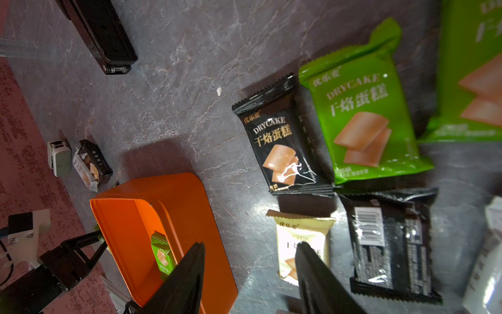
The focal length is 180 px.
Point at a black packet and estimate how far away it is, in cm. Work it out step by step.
Pixel: (267, 113)
Opposite edges: (262, 89), (310, 193)
Size in the image = √((310 − 262)² + (193 − 89)²) = 115 px
Real size ≈ 8.3 cm
Depth = focal length × real size ÷ size in the image = 180 × 8.3 ÷ 115 = 13.0 cm
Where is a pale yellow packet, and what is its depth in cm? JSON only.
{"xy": [298, 228], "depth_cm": 14.7}
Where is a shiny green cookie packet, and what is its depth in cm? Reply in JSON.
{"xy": [351, 80], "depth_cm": 10.1}
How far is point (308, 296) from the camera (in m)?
0.072
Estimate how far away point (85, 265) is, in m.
0.295
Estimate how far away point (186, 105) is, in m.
0.191
